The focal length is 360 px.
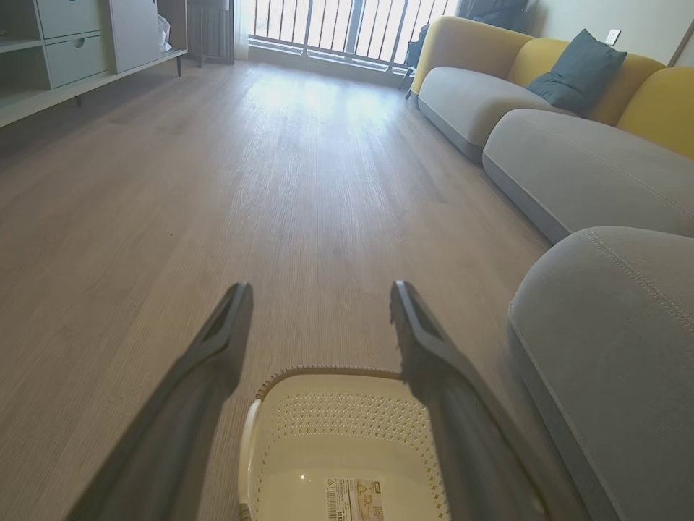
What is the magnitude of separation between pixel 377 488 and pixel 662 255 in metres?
0.532

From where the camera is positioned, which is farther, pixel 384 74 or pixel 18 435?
pixel 384 74

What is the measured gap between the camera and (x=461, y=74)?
2.171 meters

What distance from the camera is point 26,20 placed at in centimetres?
96.7

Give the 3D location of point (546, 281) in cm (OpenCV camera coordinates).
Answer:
(34.7, 3.6, 63.2)

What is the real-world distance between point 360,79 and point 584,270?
3.275 meters

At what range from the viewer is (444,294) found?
3.080 ft

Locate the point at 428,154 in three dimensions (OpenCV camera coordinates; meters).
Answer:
(0.422, -0.555, 1.864)

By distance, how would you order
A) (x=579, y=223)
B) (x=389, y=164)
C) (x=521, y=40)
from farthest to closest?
(x=521, y=40) > (x=389, y=164) > (x=579, y=223)

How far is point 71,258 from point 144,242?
160 mm

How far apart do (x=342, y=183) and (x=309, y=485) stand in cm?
105.9

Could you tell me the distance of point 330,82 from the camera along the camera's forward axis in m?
2.926

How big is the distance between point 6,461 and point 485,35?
9.890ft

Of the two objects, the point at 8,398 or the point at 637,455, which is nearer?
the point at 637,455

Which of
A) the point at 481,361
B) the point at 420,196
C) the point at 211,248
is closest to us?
the point at 481,361

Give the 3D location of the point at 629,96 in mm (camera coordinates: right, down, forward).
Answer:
(1264, -734, 1574)

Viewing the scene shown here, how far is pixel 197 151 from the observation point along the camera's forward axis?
1.366m

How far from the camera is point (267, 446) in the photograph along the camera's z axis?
0.497 m

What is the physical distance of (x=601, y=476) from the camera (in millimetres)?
479

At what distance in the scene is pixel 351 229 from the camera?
3.626ft

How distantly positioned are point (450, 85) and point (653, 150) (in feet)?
4.100

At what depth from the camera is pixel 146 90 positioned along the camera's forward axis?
1882mm

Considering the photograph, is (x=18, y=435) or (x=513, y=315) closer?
(x=18, y=435)
